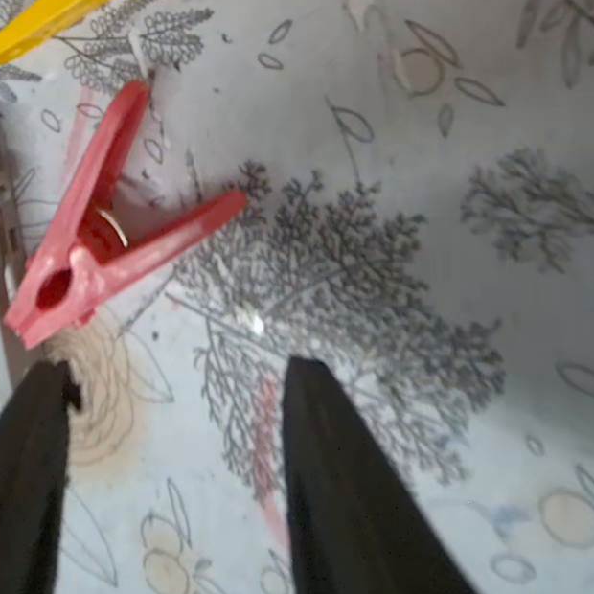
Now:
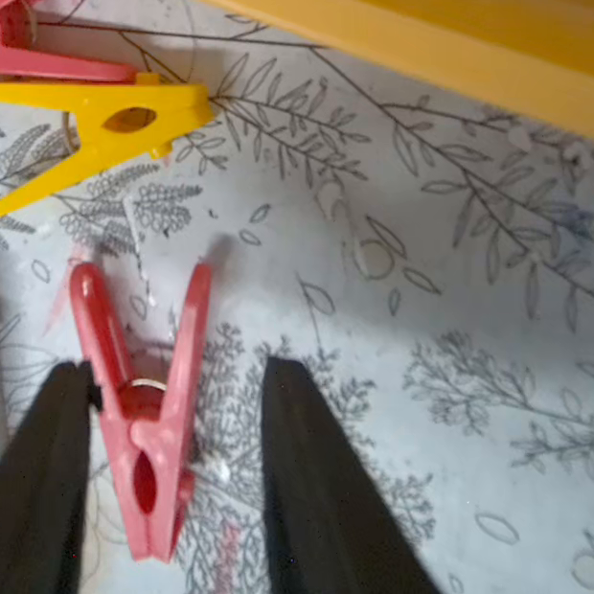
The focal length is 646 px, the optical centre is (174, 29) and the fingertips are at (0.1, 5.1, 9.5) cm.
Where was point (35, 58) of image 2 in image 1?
out of view
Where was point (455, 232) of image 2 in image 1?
[520, 28]
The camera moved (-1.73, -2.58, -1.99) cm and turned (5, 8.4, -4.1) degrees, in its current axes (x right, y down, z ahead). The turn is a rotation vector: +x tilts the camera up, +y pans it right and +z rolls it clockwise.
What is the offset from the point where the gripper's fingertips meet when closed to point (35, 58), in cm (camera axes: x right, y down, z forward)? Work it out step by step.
Same point in image 1: out of view, so can't triangulate
Depth ≈ 14.2 cm
Right of the camera = (x − centre x) × depth ÷ focal length = (35 − 174) × 14.2 ÷ 646 = -3.1 cm
Down from the camera = (y − centre y) × depth ÷ focal length = (58 − 29) × 14.2 ÷ 646 = 0.6 cm
From the fingertips = (right, down, depth) − fingertips = (-3.1, 0.6, 14.2) − (0.1, 5.1, 9.5) = (-3.2, -4.5, 4.7) cm
Would closing now pinch that exact spot? no
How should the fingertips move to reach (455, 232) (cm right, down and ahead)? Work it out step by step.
Same point in image 1: (520, 28)
Lens distortion: small, but non-square pixels can throw off triangulation
Depth ≈ 13.1 cm
Right of the camera ≈ 5.7 cm
Down from the camera ≈ 3.9 cm
From the fingertips = (right, down, depth) − fingertips = (5.7, 3.9, 13.1) − (0.1, 5.1, 9.5) = (5.6, -1.2, 3.6) cm
Would closing now pinch that exact spot? no
